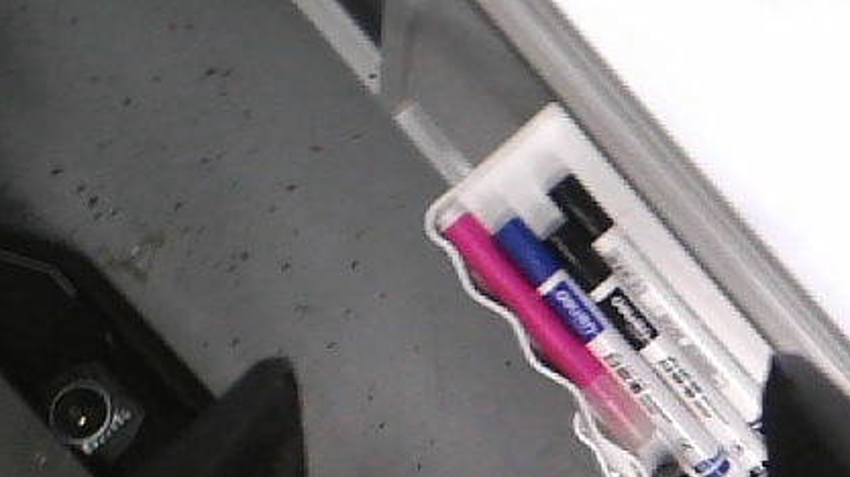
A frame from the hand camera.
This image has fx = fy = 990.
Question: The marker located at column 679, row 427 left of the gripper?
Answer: No.

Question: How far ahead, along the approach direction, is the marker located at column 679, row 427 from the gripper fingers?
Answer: Approximately 26.0 centimeters.

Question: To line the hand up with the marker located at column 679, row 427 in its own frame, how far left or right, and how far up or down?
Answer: Right 6.1 centimeters and down 18.7 centimeters.

